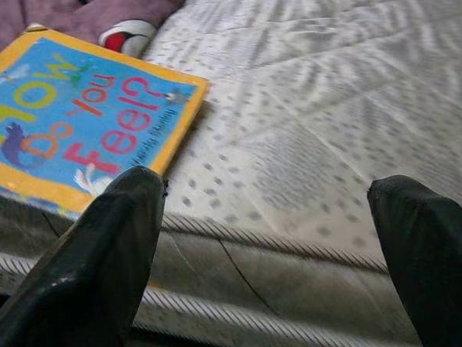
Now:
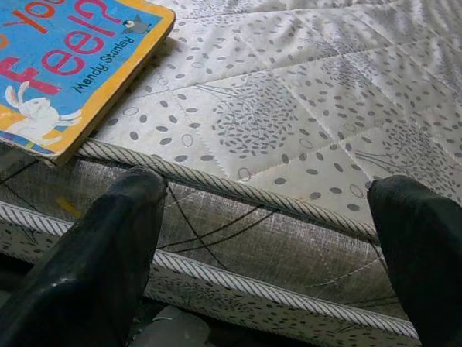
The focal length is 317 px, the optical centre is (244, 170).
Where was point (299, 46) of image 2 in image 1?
[320, 91]
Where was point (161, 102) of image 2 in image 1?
[205, 165]
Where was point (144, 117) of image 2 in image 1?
[193, 182]
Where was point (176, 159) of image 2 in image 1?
[227, 219]
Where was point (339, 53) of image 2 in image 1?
[359, 92]
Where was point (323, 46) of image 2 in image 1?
[343, 88]
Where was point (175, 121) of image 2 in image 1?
[220, 182]
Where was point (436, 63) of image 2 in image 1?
[455, 90]
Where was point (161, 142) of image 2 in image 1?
[211, 205]
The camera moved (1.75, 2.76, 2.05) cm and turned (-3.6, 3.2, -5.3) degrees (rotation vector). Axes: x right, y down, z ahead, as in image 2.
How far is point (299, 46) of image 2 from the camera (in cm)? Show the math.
In image 1: (320, 91)
Lens distortion: small
Without the rotation = (320, 91) rotated by (3.6, -3.2, 5.3) degrees = (311, 77)
Parallax in y = 77 - 46 = 31 px
Pixels from centre = 77 - 170 = -93 px
Depth = (focal length * move down - pixels from centre * move ahead) / parallax = (317 * 2.76 - (-93) * 2.05) / 31 = (874.92 - (-190.65)) / 31 = 1065.57 / 31 = 34.4 cm
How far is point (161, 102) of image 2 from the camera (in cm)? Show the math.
In image 1: (205, 165)
Lens distortion: small
Without the rotation = (205, 165) rotated by (3.6, -3.2, 5.3) degrees = (188, 140)
Parallax in y = 140 - 102 = 38 px
Pixels from centre = 140 - 170 = -30 px
Depth = (focal length * move down - pixels from centre * move ahead) / parallax = (317 * 2.76 - (-30) * 2.05) / 38 = (874.92 - (-61.5)) / 38 = 936.42 / 38 = 24.6 cm
